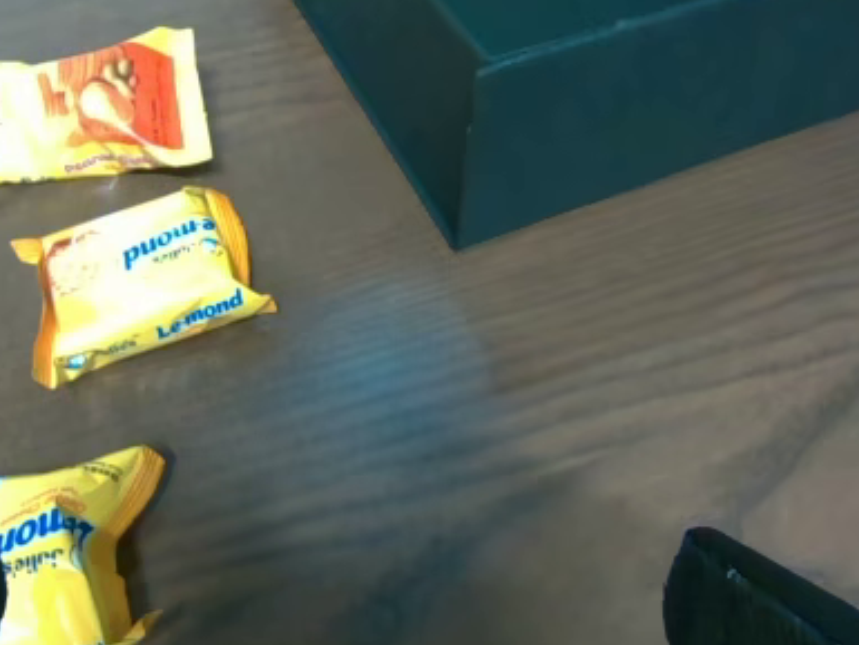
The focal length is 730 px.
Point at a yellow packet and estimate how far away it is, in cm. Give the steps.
Location: (92, 114)
Edge pixels: (46, 64), (58, 177)
Size in the image = √((58 - 46)² + (177 - 64)²) = 114 px
Physical size ≈ 4.4 cm
Depth = focal length · physical size / size in the image = 730 · 4.4 / 114 = 28.2 cm
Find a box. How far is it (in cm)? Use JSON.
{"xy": [578, 45], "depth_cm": 20.3}
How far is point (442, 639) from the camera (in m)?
0.187
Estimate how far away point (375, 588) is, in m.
0.196
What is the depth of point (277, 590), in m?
0.198
